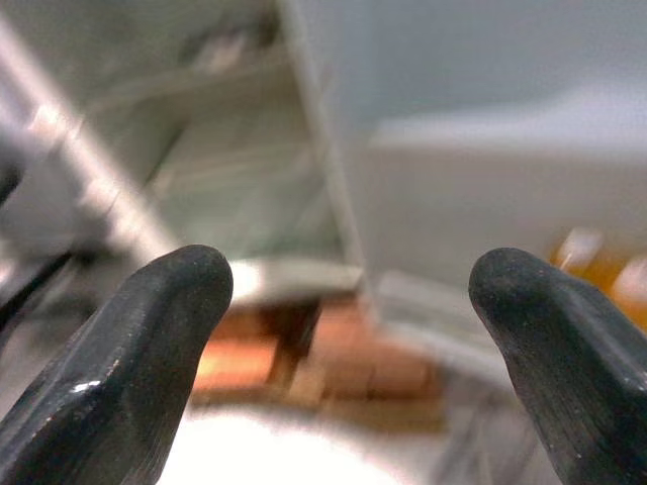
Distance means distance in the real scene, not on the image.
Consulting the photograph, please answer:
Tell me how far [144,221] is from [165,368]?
2.474ft

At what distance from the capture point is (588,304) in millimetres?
68

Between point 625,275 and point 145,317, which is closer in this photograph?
point 145,317

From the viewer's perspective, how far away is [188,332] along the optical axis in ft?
0.258

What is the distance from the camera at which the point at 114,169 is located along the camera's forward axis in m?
0.692

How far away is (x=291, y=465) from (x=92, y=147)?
0.686 metres

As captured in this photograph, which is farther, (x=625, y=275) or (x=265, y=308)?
(x=265, y=308)

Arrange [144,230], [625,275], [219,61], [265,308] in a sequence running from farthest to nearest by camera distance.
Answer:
[265,308]
[144,230]
[219,61]
[625,275]

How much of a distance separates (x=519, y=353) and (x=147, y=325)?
71 millimetres

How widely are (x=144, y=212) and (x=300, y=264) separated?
1.043 ft

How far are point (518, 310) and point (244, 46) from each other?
1.968 ft

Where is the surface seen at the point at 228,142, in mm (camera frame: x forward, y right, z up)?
(801, -190, 195)

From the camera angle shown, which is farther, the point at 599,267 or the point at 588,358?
the point at 599,267

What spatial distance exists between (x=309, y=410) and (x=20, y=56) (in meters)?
0.789

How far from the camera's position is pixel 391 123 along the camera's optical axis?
42.3 centimetres

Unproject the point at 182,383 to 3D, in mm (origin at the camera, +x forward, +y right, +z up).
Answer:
(77, -27, -27)

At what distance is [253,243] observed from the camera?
2.826 ft

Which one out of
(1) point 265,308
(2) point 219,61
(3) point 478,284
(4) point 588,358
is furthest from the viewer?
(1) point 265,308

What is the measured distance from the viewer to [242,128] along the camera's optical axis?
0.827m

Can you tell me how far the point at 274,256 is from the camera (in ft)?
2.895

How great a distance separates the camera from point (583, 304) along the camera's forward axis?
68 millimetres

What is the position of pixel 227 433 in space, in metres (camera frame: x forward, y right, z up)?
(0.879, -0.211, -0.412)

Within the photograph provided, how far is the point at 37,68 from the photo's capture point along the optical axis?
569mm
